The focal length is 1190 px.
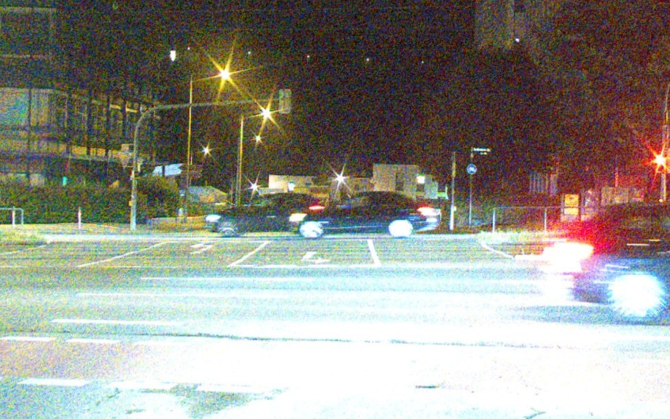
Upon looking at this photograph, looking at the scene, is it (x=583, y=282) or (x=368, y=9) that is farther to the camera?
(x=368, y=9)

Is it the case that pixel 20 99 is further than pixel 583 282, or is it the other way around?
pixel 20 99

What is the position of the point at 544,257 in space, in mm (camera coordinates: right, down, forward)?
(2598, 570, 14543)

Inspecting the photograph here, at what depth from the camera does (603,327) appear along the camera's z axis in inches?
545

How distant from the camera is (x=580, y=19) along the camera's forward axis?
177ft

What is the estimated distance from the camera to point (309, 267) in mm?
23611

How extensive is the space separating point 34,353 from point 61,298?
6.20 metres

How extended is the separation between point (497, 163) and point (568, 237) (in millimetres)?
44327

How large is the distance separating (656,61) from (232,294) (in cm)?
3864

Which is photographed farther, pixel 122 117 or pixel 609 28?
pixel 122 117

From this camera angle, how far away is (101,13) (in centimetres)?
6563

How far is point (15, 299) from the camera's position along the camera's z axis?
17.0 metres

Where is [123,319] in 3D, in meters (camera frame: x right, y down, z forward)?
(-2.46, 1.23, 14.25)

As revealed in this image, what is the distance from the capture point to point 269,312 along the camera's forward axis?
15196 mm

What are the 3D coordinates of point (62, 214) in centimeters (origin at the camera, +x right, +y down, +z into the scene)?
(-1256, 19, 5645)

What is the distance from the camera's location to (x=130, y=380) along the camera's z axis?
9726 mm

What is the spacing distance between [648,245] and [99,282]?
9747 millimetres

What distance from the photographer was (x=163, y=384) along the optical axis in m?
9.50

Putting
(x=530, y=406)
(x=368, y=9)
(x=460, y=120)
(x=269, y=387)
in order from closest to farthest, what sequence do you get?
1. (x=530, y=406)
2. (x=269, y=387)
3. (x=368, y=9)
4. (x=460, y=120)

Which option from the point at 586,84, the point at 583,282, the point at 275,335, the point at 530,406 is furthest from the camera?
the point at 586,84

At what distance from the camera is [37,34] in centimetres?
6032

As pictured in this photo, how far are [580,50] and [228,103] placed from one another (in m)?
16.0

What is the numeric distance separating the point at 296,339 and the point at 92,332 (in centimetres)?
219
